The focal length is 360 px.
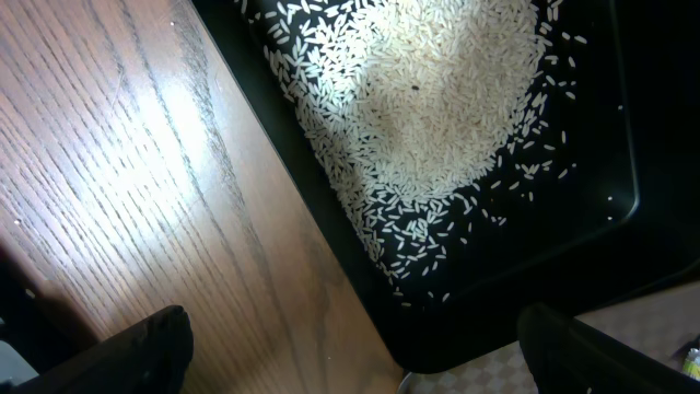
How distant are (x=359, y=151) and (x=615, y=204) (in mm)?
163

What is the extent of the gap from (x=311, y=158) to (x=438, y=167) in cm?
6.9

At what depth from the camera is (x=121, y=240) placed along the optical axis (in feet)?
0.647

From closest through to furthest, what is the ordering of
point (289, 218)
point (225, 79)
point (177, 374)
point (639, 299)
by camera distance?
point (177, 374), point (225, 79), point (289, 218), point (639, 299)

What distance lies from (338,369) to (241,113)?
18.4 cm

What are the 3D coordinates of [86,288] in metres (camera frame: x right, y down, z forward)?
(-0.157, 0.053, 0.207)

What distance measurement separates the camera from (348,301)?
228 millimetres

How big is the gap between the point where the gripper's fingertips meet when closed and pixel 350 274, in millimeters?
106

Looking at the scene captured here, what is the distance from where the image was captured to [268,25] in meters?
0.160

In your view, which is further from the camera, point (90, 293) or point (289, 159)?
point (90, 293)

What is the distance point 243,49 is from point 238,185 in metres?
0.069

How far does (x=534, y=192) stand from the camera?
20.7cm

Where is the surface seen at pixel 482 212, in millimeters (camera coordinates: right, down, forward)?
(76, 9, 209)

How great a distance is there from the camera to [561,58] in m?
0.179

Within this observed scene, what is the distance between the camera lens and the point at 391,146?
7.38 inches

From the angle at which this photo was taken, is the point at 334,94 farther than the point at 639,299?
No

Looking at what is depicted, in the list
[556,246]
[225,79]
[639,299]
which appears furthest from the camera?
[639,299]

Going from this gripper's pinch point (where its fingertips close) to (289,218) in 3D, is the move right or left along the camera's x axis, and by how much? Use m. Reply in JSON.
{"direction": "left", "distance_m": 0.035}

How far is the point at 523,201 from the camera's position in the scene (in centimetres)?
20.9

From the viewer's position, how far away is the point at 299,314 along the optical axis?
228 mm

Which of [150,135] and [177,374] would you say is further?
[150,135]

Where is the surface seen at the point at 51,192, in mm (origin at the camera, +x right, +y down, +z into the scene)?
(-157, -3, 183)

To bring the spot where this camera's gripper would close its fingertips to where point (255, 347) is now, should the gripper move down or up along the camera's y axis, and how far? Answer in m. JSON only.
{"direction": "down", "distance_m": 0.066}

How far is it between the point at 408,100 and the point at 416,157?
0.100 ft

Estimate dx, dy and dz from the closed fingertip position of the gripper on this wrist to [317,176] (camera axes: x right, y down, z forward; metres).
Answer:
(-0.018, -0.045, 0.094)

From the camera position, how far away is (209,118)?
0.177m

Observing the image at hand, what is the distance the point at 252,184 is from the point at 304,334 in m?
0.109
